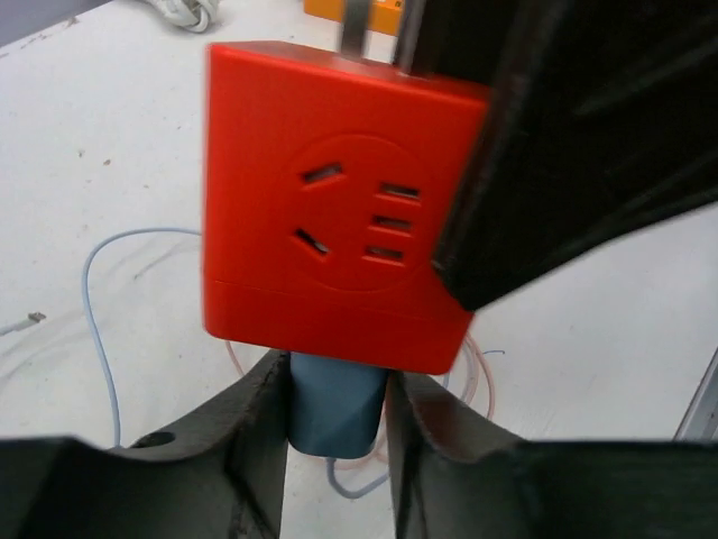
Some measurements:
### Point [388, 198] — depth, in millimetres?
78 millimetres

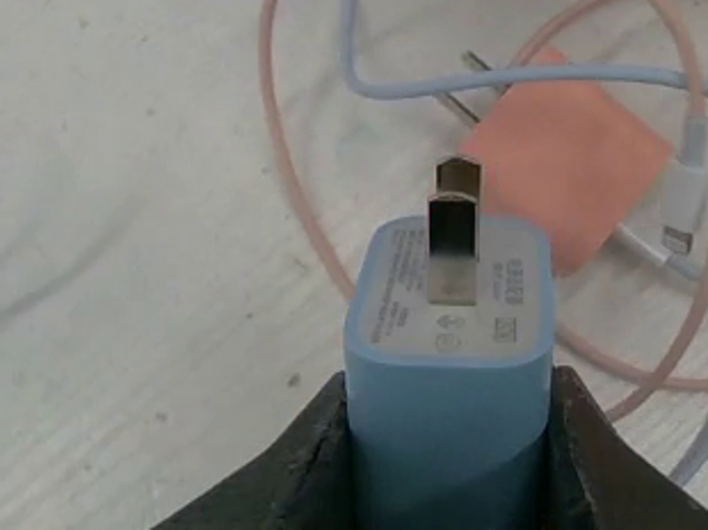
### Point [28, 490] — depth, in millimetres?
229 millimetres

